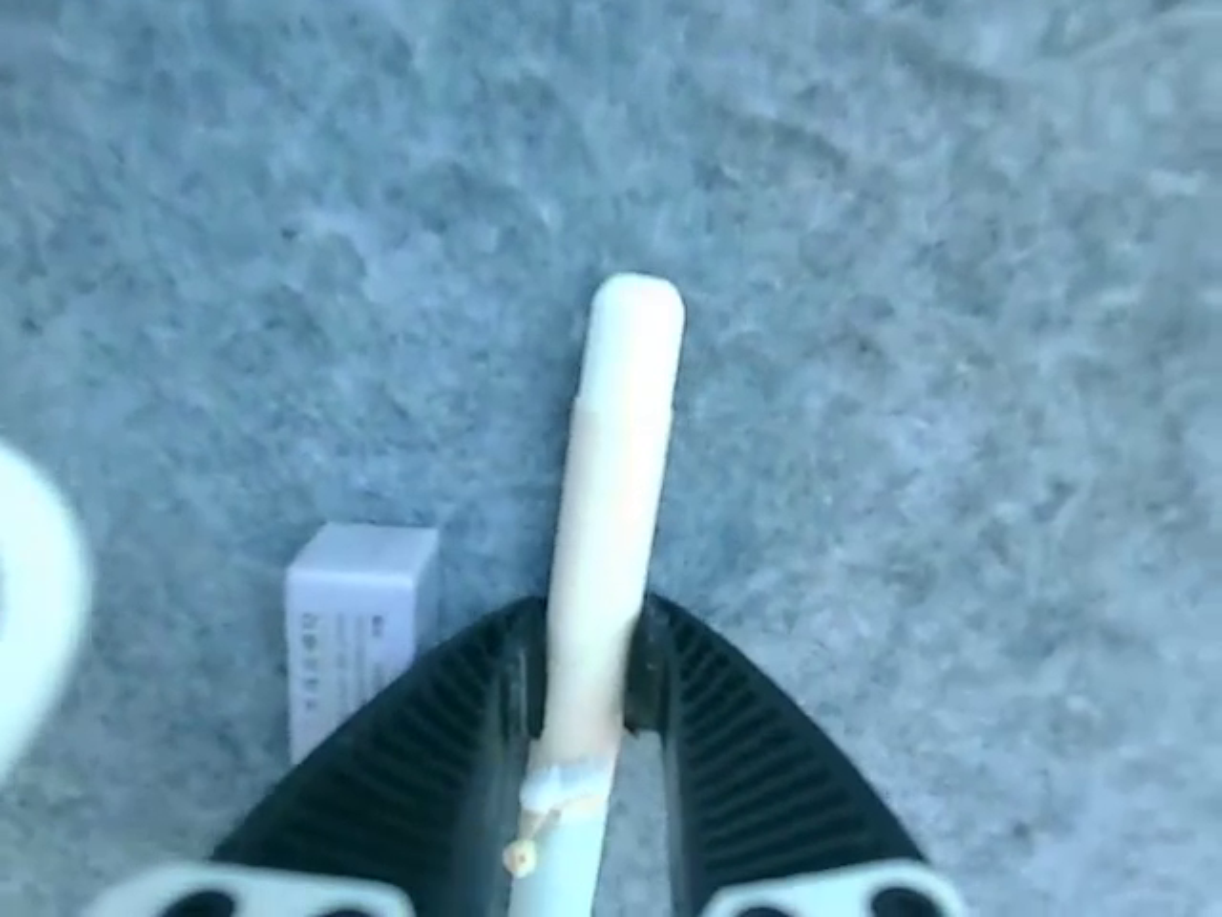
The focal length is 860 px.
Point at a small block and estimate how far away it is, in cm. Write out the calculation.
Location: (358, 619)
Opposite edges: (288, 642), (416, 646)
Size in the image = sqrt((416 - 288)^2 + (646 - 642)^2) = 128 px
Physical size ≈ 1.5 cm
Distance from the camera = focal length * physical size / size in the image = 860 * 1.5 / 128 = 10.1 cm
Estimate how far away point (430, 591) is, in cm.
11.1
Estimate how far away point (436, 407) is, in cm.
11.1
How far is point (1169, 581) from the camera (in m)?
0.115
